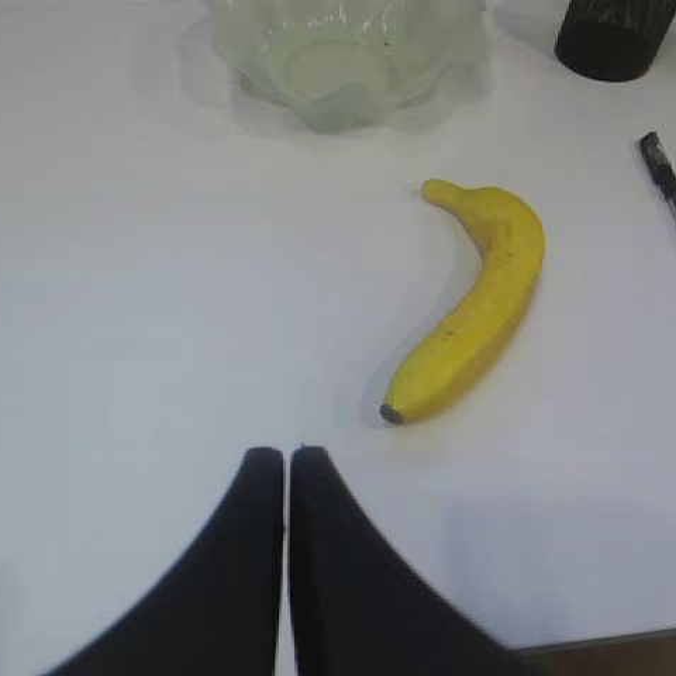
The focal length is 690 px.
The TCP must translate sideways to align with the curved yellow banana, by 100mm to the right.
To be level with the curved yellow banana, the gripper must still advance 240mm.
